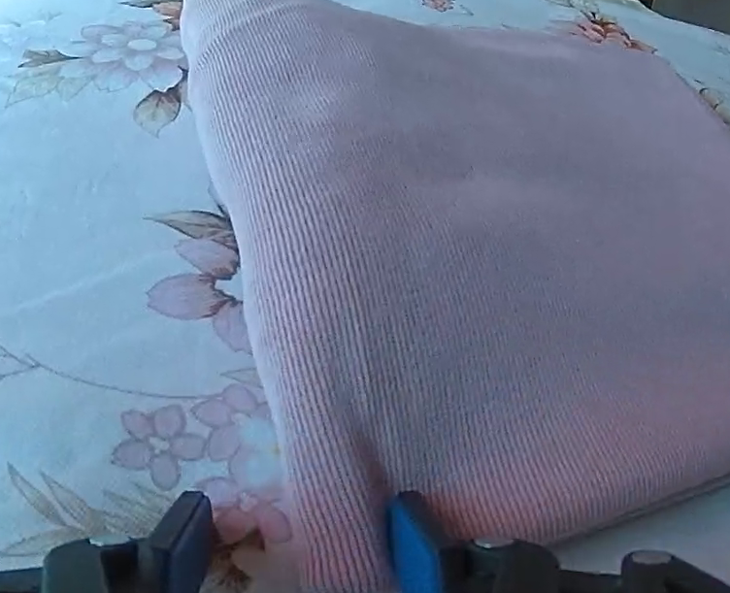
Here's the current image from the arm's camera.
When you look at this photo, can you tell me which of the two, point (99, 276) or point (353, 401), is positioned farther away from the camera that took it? Point (99, 276).
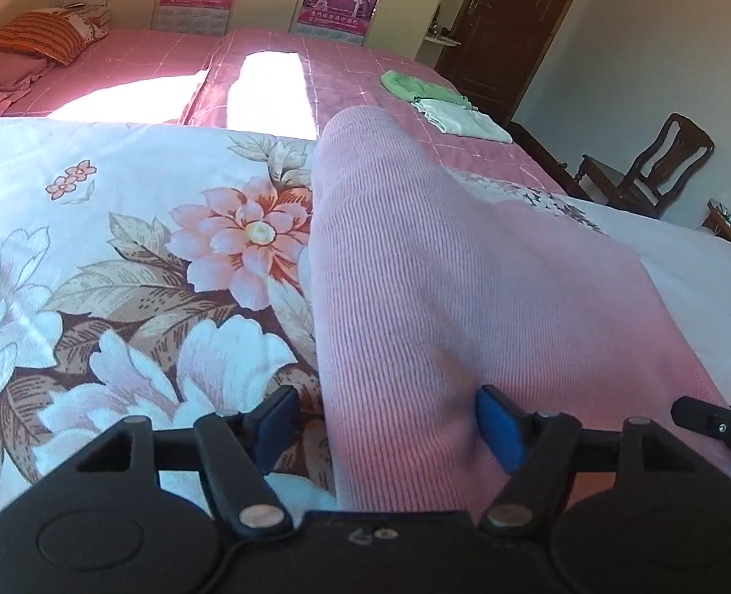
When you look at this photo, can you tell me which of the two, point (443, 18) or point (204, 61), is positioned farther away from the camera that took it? Point (443, 18).
